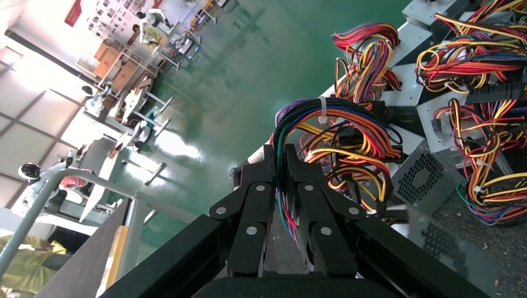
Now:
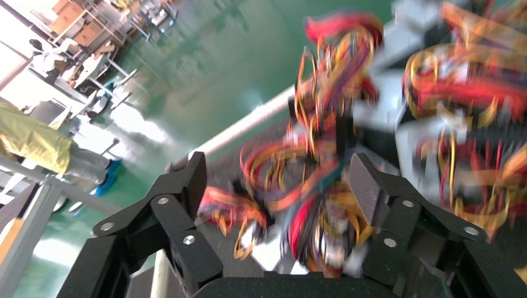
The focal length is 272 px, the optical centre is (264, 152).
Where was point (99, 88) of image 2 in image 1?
[142, 119]
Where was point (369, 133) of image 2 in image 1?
[398, 113]
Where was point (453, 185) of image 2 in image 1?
[462, 137]
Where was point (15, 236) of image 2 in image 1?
[125, 239]
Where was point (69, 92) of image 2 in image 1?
[118, 127]
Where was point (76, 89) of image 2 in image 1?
[123, 123]
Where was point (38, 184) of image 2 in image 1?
[130, 199]
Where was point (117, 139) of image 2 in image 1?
[164, 163]
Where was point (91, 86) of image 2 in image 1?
[135, 119]
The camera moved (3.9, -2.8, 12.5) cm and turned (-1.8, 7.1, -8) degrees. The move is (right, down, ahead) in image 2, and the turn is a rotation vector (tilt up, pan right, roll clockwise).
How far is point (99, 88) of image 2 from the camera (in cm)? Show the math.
In image 1: (142, 119)
Lens distortion: small
Without the rotation = (142, 119) rotated by (1.8, -7.1, 8) degrees = (105, 87)
Parallax in x = 105 - 99 = 6 px, too small to triangulate
Depth ≈ 500.1 cm
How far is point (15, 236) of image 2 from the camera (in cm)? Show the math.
In image 1: (125, 239)
Lens distortion: small
Without the rotation = (125, 239) rotated by (1.8, -7.1, 8) degrees = (70, 212)
Parallax in x = 70 - 15 = 55 px
Pixels from centre = 70 - 264 = -194 px
Depth = (focal length · move right - pixels from centre · move ahead) / parallax = (272 · 3.9 - (-194) · 12.5) / 55 = (1060.8 - (-2425)) / 55 = 3485.8 / 55 = 63.4 cm
